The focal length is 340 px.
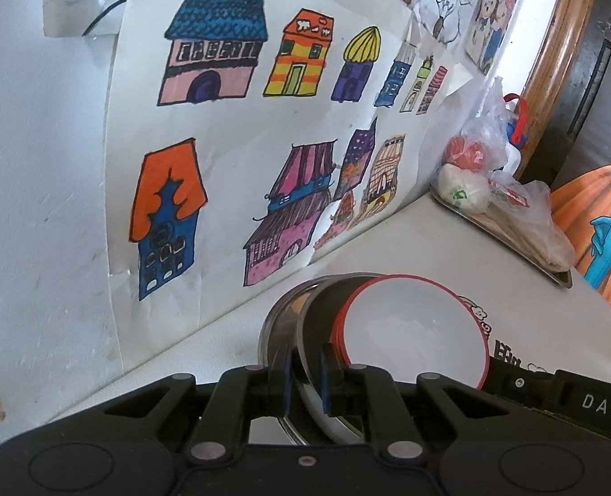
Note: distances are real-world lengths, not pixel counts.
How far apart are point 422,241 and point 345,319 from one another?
0.272 meters

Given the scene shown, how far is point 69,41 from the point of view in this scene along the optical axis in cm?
6.6

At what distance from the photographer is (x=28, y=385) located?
112 mm

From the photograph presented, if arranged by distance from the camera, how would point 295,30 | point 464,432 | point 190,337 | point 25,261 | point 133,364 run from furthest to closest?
point 190,337, point 133,364, point 295,30, point 25,261, point 464,432

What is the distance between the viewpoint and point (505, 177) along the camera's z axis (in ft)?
1.660

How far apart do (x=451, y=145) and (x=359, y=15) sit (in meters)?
0.415

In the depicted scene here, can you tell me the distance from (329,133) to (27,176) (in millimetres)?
173

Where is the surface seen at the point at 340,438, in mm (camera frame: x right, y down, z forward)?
(16, 86, 134)

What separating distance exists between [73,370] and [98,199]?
9.7cm

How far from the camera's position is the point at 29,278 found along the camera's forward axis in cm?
9.7

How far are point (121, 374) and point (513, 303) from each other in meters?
0.422

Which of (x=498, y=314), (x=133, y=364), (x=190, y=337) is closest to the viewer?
(x=133, y=364)

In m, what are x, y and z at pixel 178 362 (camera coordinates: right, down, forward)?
(-0.079, 0.070, 0.190)

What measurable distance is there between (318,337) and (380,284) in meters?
0.049

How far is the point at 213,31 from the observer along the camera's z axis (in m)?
0.103

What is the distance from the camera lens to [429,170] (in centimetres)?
50.1

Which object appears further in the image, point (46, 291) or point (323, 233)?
point (323, 233)

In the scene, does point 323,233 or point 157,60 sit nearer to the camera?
point 157,60

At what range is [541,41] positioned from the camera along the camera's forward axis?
45.6 cm

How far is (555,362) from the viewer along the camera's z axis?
0.295 metres

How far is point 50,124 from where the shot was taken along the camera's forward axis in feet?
0.256

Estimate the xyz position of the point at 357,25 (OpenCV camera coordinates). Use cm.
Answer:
(2.9, -12.9, 16.1)

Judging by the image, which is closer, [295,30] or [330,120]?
[295,30]
